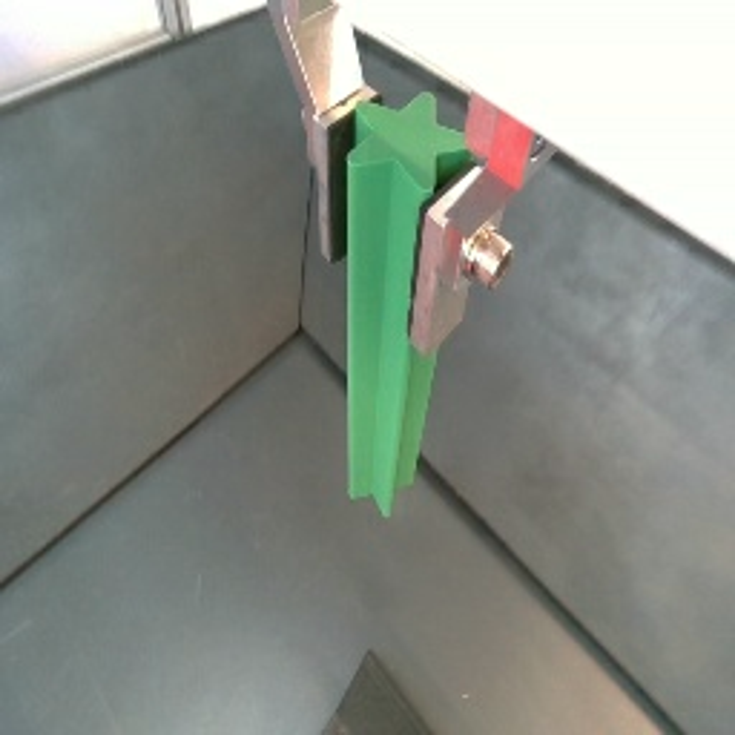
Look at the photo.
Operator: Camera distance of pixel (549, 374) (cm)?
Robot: approximately 33.0 centimeters
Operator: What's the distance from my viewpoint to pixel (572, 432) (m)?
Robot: approximately 0.321 meters
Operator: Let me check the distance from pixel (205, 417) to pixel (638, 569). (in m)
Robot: approximately 0.343 meters
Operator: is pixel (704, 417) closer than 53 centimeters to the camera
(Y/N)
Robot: Y
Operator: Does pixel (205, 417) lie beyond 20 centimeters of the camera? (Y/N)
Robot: Y
